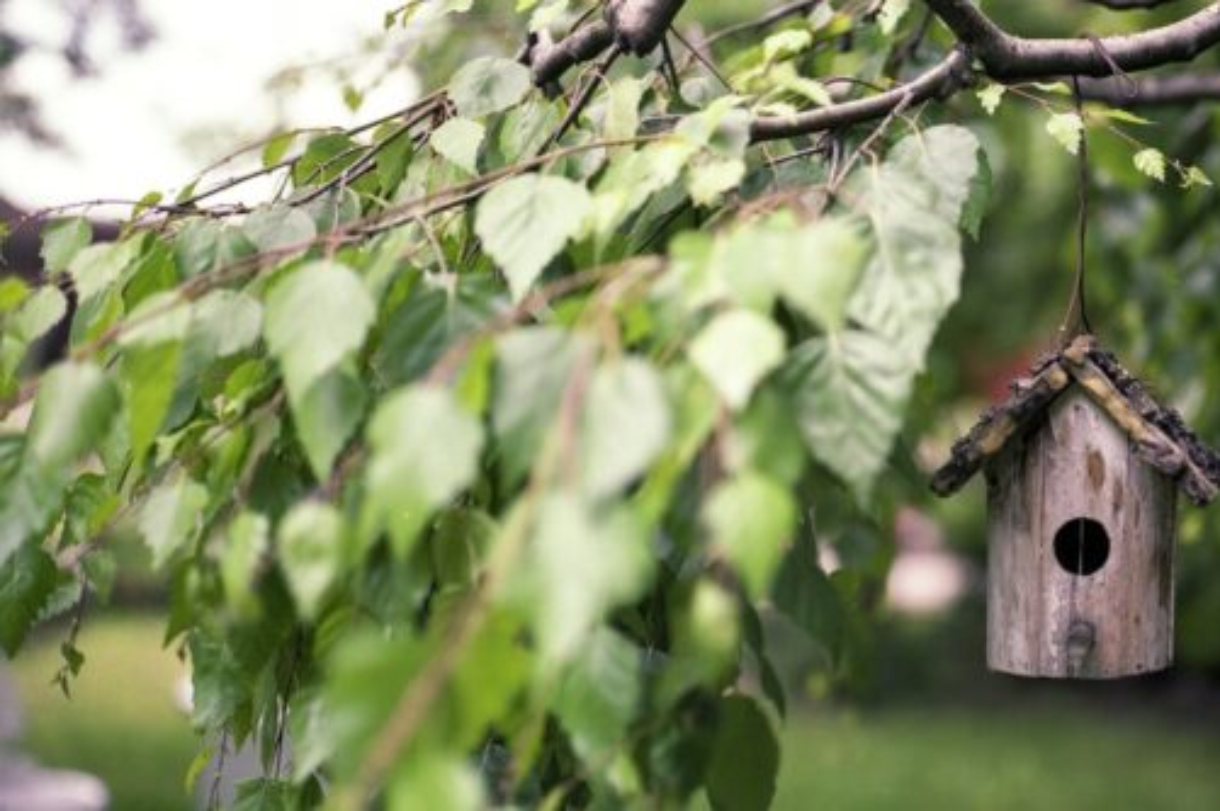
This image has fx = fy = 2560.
Please work out how wide the birdhouse @ <1082, 515> is. (Unit: feet) Tell me briefly.
The width across the birdhouse @ <1082, 515> works out to 0.5 feet.
Compute the depth of the birdhouse roof @ <1111, 399> in camera coordinates. (Unit: feet) Tell me briefly.
The birdhouse roof @ <1111, 399> appears at a camera distance of 4.6 feet.
Estimate the distance that separates the birdhouse @ <1082, 515> and the birdhouse roof @ <1111, 399>. (Unit: feet) Tell me briefly.
The distance separating the birdhouse @ <1082, 515> and the birdhouse roof @ <1111, 399> is roughly 0.2 feet.
